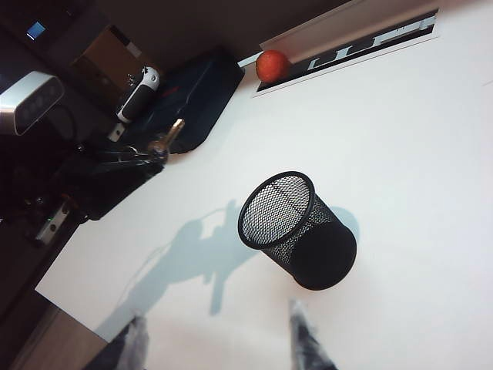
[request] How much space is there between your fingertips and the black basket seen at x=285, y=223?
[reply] 30.1 centimeters.
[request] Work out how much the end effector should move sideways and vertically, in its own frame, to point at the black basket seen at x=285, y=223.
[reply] Right 4.2 centimeters; down 16.1 centimeters.
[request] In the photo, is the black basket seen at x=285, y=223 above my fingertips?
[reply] Yes.
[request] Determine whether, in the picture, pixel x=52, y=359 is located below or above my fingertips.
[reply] Below.
